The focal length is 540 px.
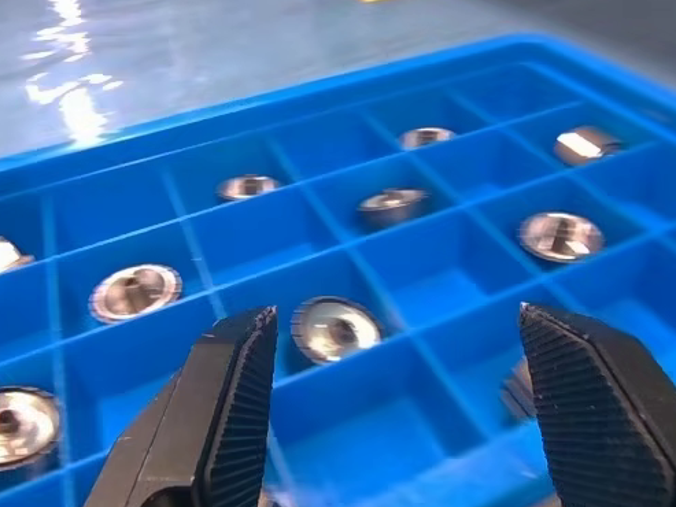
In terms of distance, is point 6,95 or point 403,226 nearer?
point 403,226

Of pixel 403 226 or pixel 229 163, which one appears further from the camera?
pixel 229 163

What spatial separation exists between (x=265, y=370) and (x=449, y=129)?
10.88 inches

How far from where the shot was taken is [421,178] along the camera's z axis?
0.899 ft

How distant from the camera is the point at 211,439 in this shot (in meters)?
0.067

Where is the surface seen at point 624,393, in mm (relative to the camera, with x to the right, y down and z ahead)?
(38, 18, 71)

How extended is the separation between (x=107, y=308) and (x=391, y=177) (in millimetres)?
147

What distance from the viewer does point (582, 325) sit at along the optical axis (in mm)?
85

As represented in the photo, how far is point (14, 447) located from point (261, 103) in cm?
19.4

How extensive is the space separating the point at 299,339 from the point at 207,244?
0.251 ft

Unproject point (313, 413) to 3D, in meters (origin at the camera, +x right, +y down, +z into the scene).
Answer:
(-0.009, 0.057, 0.194)

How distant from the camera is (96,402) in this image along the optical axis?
0.681 feet

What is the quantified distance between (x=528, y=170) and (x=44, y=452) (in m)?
0.244

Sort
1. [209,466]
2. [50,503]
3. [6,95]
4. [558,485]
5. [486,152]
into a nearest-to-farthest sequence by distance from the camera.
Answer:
[209,466]
[558,485]
[50,503]
[486,152]
[6,95]

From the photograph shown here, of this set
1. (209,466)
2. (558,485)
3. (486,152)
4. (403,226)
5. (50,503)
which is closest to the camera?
(209,466)

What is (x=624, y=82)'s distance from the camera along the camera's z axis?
0.943 ft

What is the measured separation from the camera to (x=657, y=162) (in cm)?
27.0

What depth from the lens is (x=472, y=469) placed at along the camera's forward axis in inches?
5.29

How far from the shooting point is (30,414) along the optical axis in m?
0.186

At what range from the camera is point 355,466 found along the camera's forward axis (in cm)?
19.2

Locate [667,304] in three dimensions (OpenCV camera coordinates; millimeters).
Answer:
(134, 21, 219)

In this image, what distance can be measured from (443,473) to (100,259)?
0.169 meters

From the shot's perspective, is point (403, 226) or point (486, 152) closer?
point (403, 226)
